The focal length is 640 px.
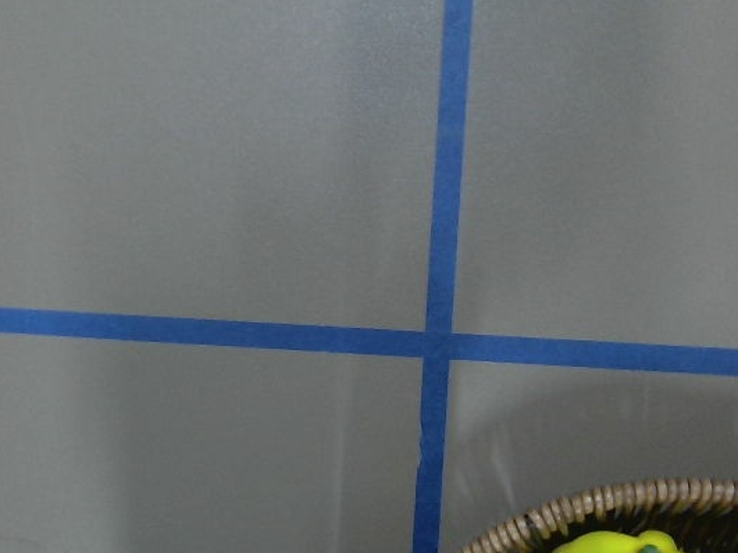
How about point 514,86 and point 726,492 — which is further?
point 514,86

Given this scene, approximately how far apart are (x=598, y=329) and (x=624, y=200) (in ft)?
0.157

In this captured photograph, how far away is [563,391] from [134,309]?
16.7cm

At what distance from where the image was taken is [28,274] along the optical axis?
0.249 meters

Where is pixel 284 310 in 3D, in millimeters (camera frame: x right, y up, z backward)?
(-32, -13, -244)

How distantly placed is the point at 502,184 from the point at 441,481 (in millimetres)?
114

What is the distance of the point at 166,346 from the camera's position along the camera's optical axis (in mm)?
247

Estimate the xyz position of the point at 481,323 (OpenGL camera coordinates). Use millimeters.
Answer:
(42, -17, -241)

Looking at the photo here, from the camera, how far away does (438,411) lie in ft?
0.797

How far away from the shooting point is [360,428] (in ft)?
0.803

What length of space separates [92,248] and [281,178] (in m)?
0.079

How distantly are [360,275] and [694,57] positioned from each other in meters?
0.142

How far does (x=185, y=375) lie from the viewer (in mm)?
248

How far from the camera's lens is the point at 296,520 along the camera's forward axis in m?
0.248

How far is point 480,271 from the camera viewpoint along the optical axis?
9.44 inches

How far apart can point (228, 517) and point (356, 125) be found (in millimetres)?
160

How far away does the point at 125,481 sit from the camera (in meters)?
0.251

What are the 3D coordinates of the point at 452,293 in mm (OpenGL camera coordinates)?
(31, -7, -241)

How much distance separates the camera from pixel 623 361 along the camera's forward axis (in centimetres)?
23.8

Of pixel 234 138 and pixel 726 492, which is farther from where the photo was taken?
pixel 234 138
